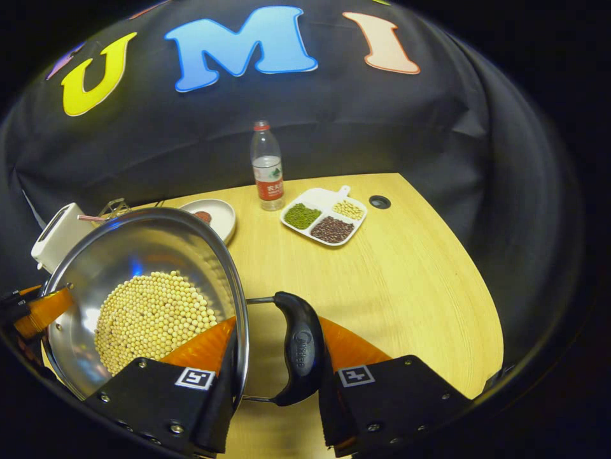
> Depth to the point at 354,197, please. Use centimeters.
49.3 centimeters
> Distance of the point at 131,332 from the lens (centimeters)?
12.0 centimeters
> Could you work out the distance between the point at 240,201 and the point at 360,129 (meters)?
0.390 meters
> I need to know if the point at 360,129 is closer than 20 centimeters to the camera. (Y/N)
N
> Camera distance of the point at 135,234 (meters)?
0.166 meters
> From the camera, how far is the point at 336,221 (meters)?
0.413 meters
